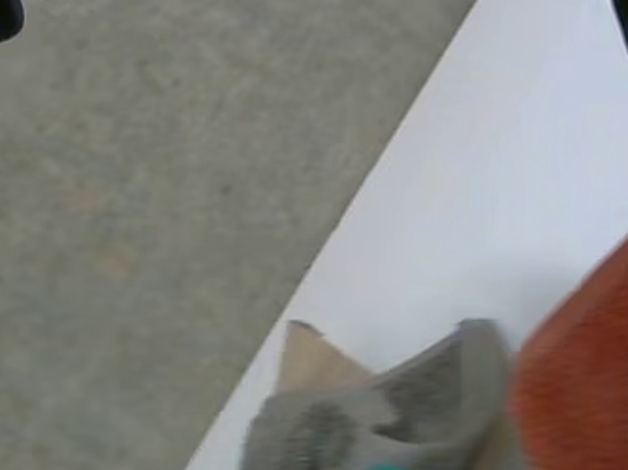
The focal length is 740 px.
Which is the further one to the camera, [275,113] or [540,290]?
[275,113]

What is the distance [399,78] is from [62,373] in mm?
380

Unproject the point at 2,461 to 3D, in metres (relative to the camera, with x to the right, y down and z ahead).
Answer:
(-0.259, 0.189, 0.607)

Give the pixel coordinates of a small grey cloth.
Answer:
(375, 427)

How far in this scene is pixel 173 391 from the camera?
637 mm

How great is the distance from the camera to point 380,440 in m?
0.257

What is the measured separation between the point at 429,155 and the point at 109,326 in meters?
0.296

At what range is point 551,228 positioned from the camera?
14.44 inches

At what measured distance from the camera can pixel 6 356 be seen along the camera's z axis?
594mm

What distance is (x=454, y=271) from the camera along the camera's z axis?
424 mm

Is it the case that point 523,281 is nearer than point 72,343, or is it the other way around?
point 523,281

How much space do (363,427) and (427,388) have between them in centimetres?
5.2

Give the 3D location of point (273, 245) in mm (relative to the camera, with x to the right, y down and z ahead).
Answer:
(-35, 9, 638)

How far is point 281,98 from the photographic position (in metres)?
0.618

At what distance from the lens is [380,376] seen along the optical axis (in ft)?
1.269

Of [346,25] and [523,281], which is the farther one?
[346,25]

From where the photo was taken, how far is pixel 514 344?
1.122 ft

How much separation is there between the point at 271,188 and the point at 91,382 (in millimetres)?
223
